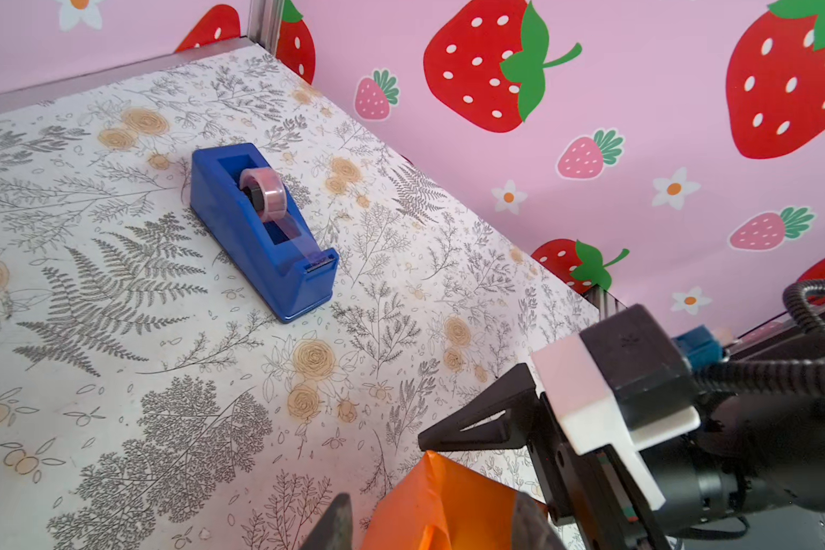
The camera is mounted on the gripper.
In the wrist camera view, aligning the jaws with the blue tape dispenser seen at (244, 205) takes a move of 16.1cm to the left and 2.1cm up.
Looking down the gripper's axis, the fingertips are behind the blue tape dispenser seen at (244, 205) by 25.5cm.
